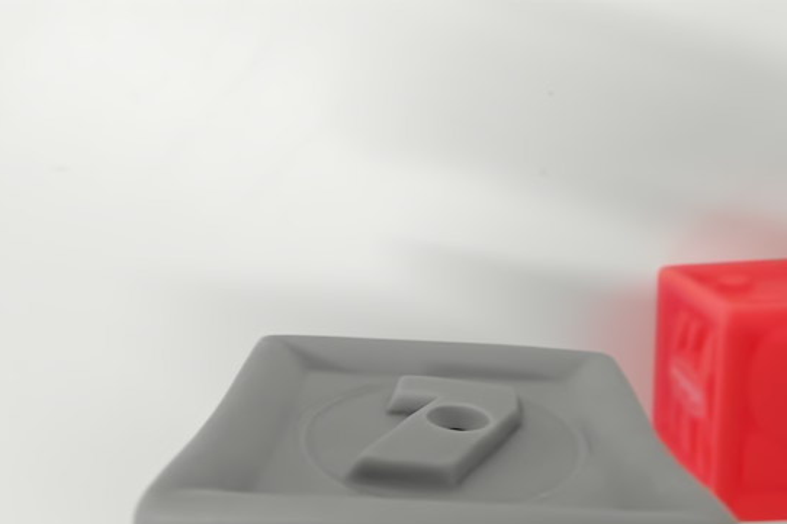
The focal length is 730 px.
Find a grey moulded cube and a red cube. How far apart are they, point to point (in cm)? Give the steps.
Grey moulded cube: at (414, 518), depth ≈ 7.0 cm
Red cube: at (779, 356), depth ≈ 16.6 cm
Offset in the image plane ≈ 7.8 cm
Depth offset = 16.6 - 7.0 = 9.6 cm
Straight-line distance = √(offset in the image plane² + depth offset²) = √(7.8² + 9.6²) = 12.4 cm
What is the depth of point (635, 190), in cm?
20.5
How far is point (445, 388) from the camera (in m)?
0.097
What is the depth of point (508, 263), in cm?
21.1
